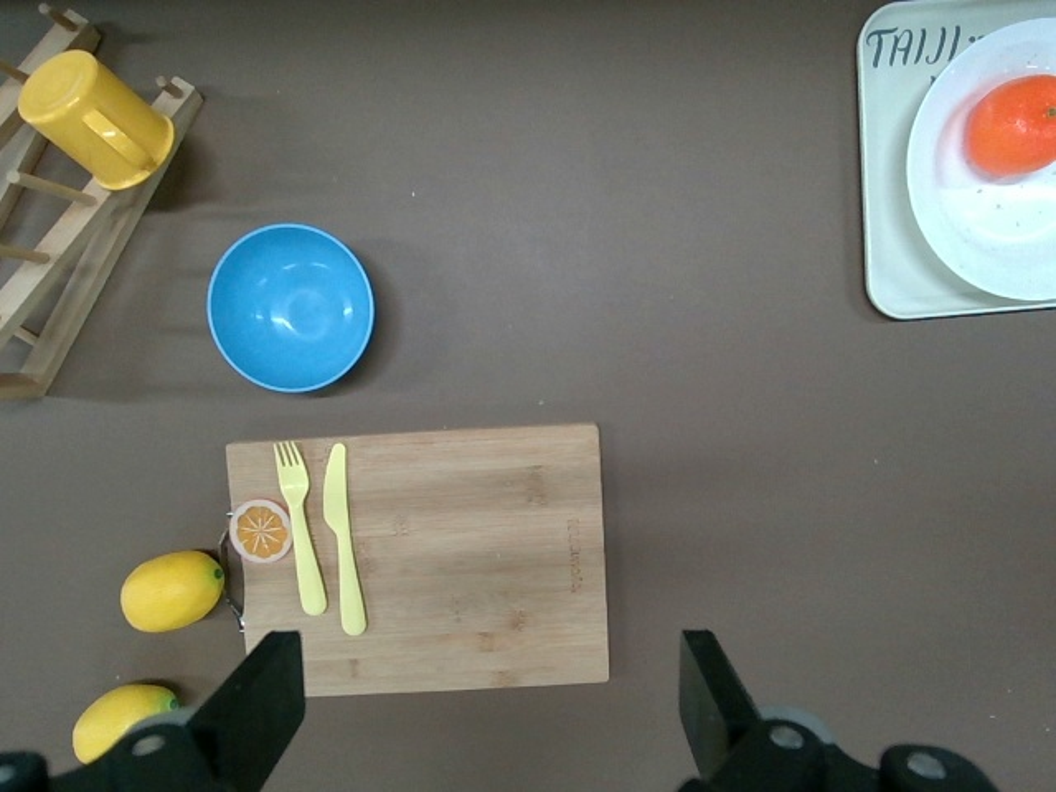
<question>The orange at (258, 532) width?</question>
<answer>Around 2.1 inches, I'd say.</answer>
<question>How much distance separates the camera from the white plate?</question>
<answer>22.0 inches or so.</answer>
